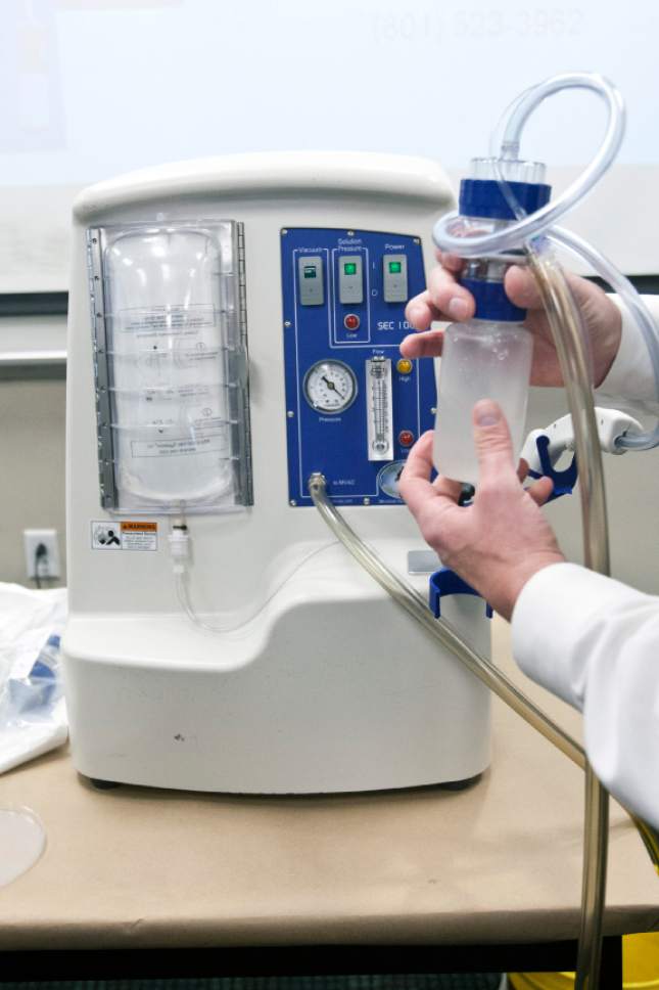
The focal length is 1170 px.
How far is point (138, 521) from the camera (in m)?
1.037
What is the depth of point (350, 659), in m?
0.971
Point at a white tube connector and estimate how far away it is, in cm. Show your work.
Pixel: (566, 436)
Endpoints: (522, 450), (638, 421)
Size in pixels = √((638 − 522)² + (450 − 421)²) = 120 px
Real size ≈ 10.0 cm
Depth = focal length × real size ÷ size in pixels = 1170 × 10.0 ÷ 120 = 97.5 cm
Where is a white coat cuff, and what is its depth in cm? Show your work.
Pixel: (562, 625)
Endpoints: (544, 686), (578, 565)
Size in pixels = √((578 − 544)² + (686 − 565)²) = 126 px
Real size ≈ 8.2 cm
Depth = focal length × real size ÷ size in pixels = 1170 × 8.2 ÷ 126 = 76.1 cm
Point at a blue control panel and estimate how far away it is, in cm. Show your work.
Pixel: (350, 362)
Endpoints: (348, 231), (355, 503)
Size in pixels = √((355 − 348)² + (503 − 231)²) = 272 px
Real size ≈ 23.4 cm
Depth = focal length × real size ÷ size in pixels = 1170 × 23.4 ÷ 272 = 100.7 cm
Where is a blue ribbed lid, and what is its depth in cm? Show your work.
Pixel: (496, 200)
Endpoints: (460, 199), (550, 195)
Size in pixels = √((550 − 460)² + (199 − 195)²) = 90 px
Real size ≈ 6.0 cm
Depth = focal length × real size ÷ size in pixels = 1170 × 6.0 ÷ 90 = 78.0 cm
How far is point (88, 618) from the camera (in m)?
1.053
